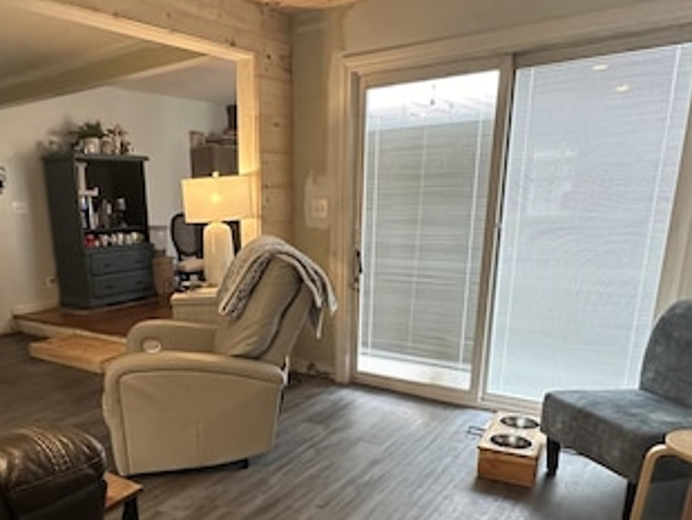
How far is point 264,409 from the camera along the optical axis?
2.61m

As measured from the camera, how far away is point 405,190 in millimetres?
3797

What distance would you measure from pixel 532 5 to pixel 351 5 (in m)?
1.06

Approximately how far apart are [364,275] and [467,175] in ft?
2.95

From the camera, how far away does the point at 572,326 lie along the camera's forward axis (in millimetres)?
3362

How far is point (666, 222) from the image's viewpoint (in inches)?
123

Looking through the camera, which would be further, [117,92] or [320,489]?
[117,92]

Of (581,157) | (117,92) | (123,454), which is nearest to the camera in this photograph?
(123,454)

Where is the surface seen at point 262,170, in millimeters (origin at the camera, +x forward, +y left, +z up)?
(3814, 592, 551)

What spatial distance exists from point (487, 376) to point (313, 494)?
1.59m

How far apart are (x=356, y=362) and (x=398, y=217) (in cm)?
104

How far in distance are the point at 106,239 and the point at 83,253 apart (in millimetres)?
412

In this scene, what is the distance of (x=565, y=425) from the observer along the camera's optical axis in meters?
2.60

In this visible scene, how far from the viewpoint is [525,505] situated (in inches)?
96.3

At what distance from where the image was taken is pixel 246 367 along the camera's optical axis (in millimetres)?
2529

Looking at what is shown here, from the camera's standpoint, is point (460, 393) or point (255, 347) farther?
point (460, 393)

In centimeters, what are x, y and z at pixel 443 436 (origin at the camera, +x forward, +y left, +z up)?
(315, -52, -102)

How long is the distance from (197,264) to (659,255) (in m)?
4.69

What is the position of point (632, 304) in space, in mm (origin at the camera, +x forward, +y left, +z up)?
(3195, -1434, -283)

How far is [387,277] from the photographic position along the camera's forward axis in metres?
3.90

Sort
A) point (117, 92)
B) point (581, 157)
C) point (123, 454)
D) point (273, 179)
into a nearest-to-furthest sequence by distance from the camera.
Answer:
1. point (123, 454)
2. point (581, 157)
3. point (273, 179)
4. point (117, 92)

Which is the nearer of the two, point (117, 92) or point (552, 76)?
point (552, 76)

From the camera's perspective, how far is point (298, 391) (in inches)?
150
